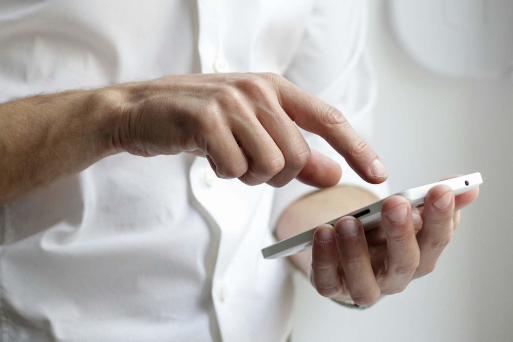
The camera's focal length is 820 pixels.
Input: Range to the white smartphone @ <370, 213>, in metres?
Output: 0.459 metres
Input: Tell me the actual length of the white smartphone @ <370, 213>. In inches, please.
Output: 5.2 inches
